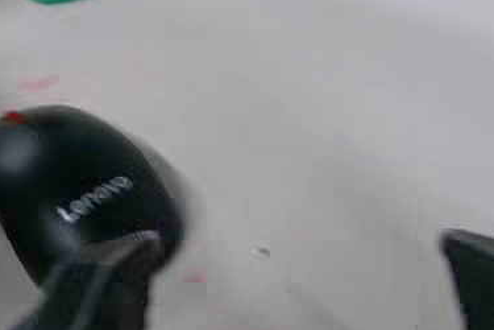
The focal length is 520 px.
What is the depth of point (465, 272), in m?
0.090
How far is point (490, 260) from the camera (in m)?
0.082
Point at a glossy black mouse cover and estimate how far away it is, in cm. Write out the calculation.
Location: (66, 182)
Edges: (8, 238), (138, 148)
Apparent size = √((138 − 8)² + (238 − 148)²) = 158 px
Physical size ≈ 5.9 cm
Depth = focal length × physical size ÷ apparent size = 520 × 5.9 ÷ 158 = 19.4 cm
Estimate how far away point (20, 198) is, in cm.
18.6
